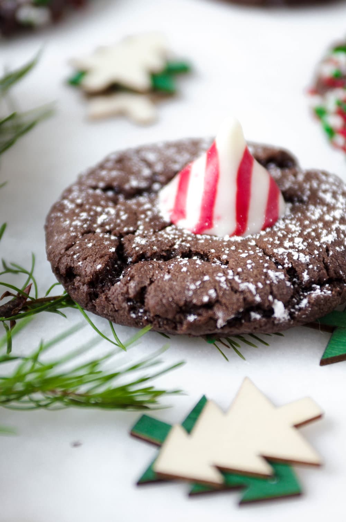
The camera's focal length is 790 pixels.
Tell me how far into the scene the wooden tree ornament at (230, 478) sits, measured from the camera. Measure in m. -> Around 0.118m.
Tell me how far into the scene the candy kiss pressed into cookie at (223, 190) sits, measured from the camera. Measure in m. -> Around 0.139m.
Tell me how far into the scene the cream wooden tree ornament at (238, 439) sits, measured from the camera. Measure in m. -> Around 0.121m.
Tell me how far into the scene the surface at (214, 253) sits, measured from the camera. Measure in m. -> Around 0.136m.
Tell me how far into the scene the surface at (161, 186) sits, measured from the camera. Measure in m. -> Around 0.154m.
